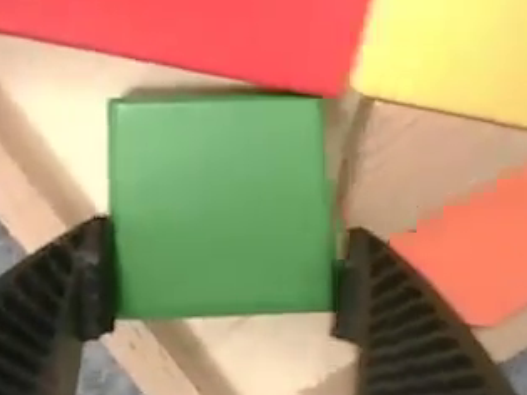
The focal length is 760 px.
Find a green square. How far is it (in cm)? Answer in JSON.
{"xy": [218, 176], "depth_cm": 11.6}
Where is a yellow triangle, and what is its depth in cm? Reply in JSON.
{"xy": [519, 7], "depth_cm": 11.8}
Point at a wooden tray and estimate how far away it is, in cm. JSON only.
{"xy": [251, 389], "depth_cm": 15.1}
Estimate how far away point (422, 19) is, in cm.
11.8
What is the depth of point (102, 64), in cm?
13.0
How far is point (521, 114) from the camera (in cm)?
12.3
